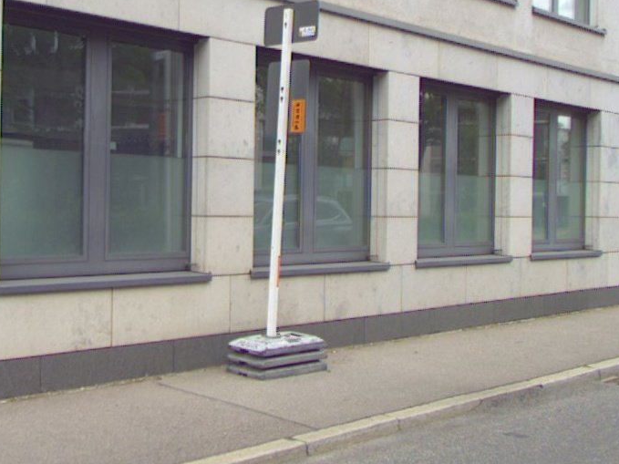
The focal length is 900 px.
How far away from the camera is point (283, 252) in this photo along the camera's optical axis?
29.1 ft

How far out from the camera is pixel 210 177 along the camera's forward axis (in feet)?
25.6

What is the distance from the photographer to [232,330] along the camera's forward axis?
8.04m

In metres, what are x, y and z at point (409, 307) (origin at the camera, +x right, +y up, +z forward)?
(1.04, -0.79, 10.29)

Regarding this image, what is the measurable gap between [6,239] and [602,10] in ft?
34.4

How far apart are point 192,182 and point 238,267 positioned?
0.84m

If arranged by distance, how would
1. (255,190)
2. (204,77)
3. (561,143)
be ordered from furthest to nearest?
(561,143) → (255,190) → (204,77)

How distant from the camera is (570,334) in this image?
1101 cm

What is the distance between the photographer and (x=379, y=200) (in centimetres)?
998

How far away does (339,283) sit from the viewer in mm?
9239

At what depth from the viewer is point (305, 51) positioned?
8956mm

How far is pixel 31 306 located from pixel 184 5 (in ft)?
9.08

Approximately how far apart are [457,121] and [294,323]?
384 centimetres

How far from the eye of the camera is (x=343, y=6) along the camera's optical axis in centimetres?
913

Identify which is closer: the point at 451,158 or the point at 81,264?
the point at 81,264

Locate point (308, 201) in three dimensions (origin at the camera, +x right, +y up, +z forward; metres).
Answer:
(-0.04, 0.29, 9.17)

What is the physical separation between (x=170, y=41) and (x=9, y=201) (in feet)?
6.59

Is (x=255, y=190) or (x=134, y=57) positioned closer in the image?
(x=255, y=190)

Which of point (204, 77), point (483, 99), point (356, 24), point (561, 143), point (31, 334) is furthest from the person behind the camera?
point (561, 143)

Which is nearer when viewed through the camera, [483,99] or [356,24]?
[356,24]

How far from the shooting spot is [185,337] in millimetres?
7587

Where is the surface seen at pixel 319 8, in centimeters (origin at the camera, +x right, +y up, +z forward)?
(7, 179, 763)

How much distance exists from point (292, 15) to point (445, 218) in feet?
13.7
